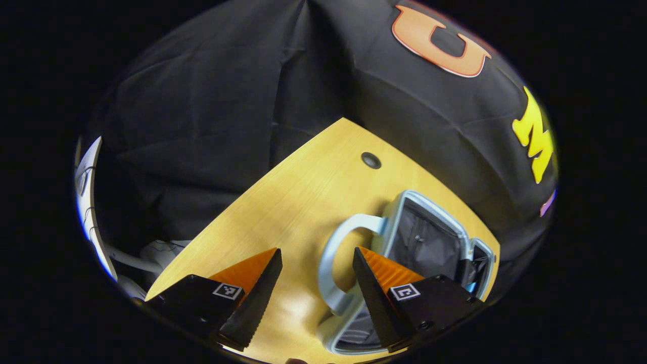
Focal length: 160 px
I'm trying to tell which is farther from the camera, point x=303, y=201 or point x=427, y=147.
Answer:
point x=427, y=147
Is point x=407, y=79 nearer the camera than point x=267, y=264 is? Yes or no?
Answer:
No
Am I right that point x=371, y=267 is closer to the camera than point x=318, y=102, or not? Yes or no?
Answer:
Yes
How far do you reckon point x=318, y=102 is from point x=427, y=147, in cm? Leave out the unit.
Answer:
35.8
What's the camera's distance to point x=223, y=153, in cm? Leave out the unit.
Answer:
44.3
